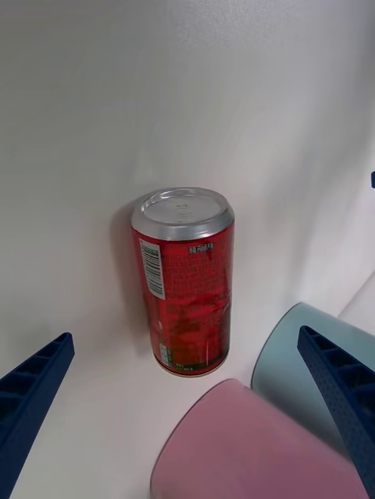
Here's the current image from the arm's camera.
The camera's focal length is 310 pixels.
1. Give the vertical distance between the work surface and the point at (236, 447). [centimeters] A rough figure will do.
6
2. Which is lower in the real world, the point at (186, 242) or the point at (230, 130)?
point at (230, 130)
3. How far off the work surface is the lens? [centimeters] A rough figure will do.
13
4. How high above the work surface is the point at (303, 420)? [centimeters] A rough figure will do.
8
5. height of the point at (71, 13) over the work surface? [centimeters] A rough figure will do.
0
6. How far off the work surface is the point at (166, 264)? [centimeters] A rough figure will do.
4
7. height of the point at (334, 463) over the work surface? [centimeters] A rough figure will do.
12
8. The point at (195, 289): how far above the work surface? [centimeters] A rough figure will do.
5
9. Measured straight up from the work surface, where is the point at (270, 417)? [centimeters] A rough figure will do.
6
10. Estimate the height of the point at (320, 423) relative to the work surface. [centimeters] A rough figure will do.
9
